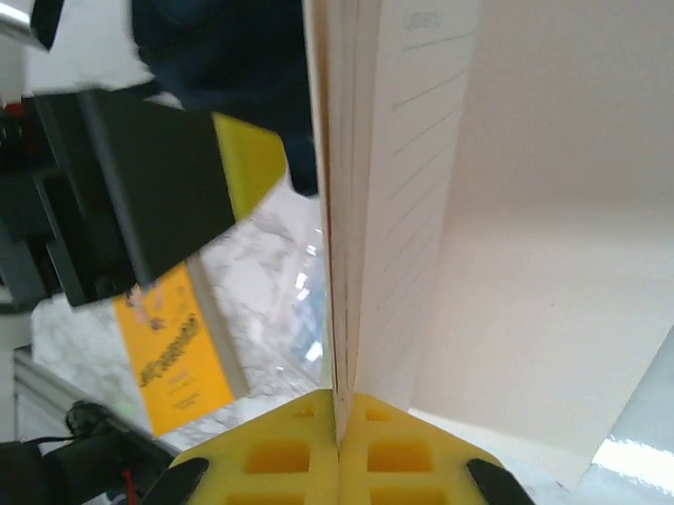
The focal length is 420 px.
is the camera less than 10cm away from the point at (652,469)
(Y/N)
N
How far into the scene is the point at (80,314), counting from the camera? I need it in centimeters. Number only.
50.8
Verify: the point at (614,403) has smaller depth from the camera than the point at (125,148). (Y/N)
N
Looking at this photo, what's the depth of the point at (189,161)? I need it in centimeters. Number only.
12.4
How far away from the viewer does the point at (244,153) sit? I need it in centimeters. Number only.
13.3
